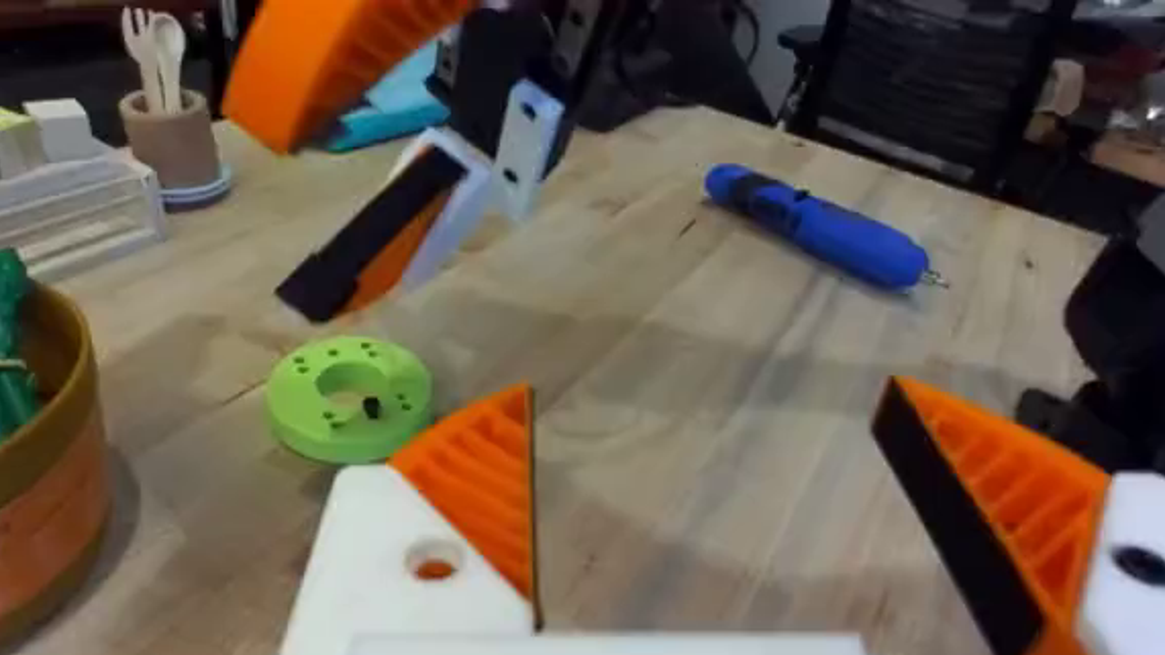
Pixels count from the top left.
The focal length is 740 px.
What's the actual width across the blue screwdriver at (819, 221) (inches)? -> Somewhere near 1.8 in.
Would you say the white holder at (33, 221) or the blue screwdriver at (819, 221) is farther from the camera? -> The blue screwdriver is farther.
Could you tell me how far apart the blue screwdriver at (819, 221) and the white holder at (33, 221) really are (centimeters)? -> roughly 57.0 cm
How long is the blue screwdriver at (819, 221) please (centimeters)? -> I'd say 21.4 cm.
